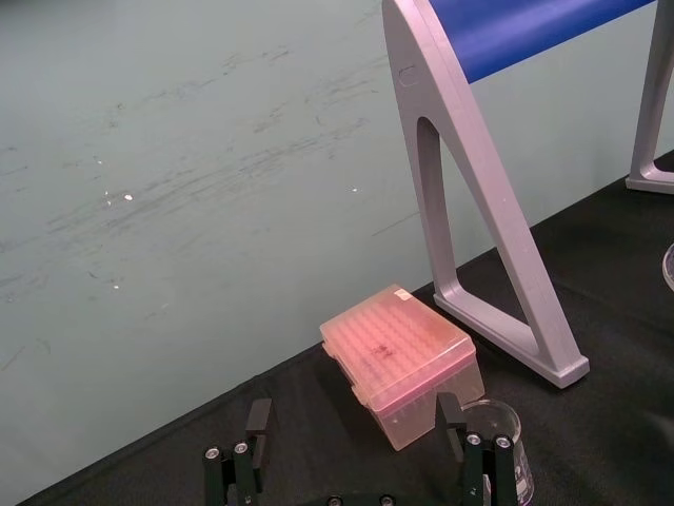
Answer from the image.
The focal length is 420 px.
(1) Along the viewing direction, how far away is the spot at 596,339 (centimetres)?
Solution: 28.7
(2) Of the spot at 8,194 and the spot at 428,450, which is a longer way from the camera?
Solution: spot at 8,194
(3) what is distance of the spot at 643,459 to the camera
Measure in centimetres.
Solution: 20.9
